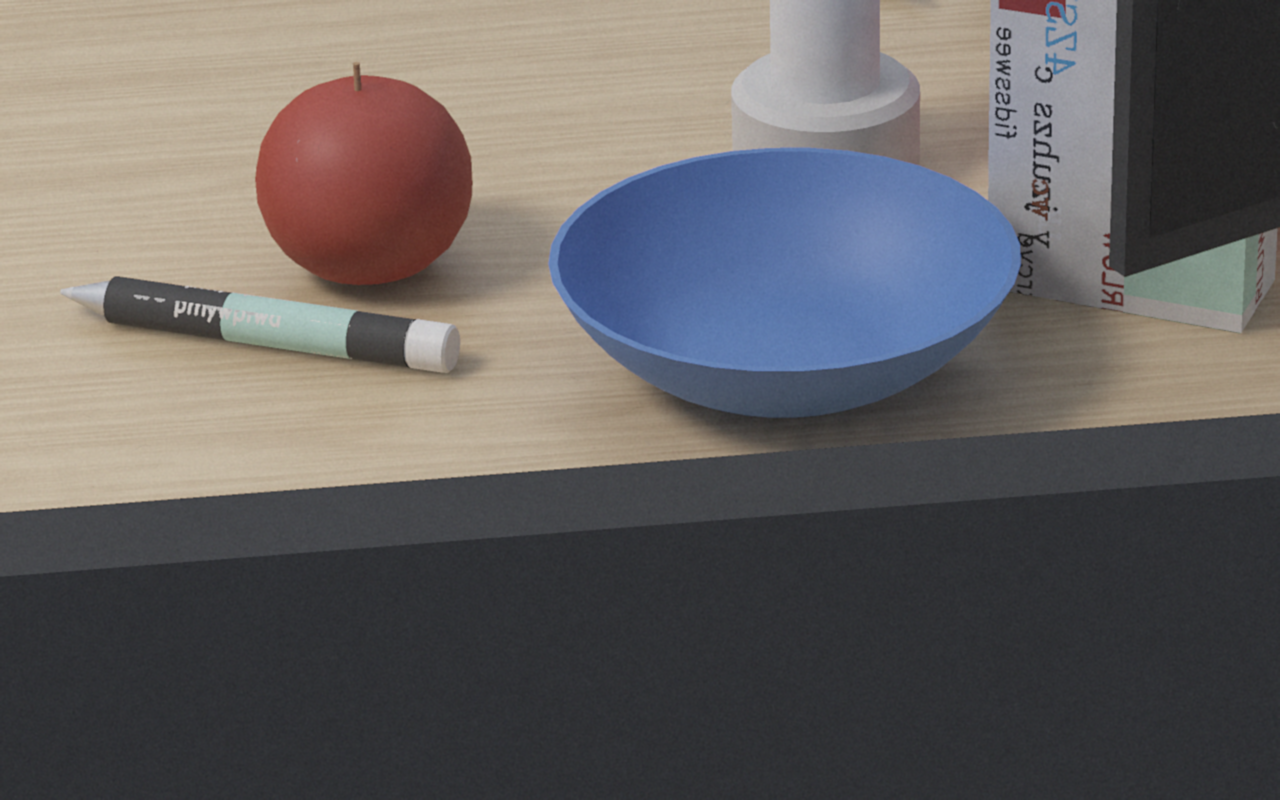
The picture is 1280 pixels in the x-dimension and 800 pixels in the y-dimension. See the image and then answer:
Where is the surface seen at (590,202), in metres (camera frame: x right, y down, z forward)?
(-0.017, -0.068, 1.471)

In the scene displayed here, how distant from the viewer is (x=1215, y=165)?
130.2 centimetres

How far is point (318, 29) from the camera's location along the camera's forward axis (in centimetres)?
169.5

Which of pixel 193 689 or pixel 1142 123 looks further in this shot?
pixel 1142 123

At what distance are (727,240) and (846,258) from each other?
0.042 metres

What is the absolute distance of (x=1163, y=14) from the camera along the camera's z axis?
126.4 centimetres

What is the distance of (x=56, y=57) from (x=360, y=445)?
33.4 cm

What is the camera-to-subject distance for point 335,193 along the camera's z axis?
146.7 centimetres

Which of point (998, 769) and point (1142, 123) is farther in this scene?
point (1142, 123)

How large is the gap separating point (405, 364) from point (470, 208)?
4.81 inches

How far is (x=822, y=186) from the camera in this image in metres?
1.499

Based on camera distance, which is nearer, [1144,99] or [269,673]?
[269,673]

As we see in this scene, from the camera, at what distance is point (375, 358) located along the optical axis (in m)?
1.455

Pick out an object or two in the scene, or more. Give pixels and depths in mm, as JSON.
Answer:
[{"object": "marker", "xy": [272, 322], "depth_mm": 1463}]

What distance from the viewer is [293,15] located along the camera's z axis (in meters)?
1.707

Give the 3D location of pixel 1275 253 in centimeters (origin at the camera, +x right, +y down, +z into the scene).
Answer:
(22.1, -5.1, 148.6)

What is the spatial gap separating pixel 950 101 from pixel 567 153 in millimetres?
149

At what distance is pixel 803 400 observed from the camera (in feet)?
4.536
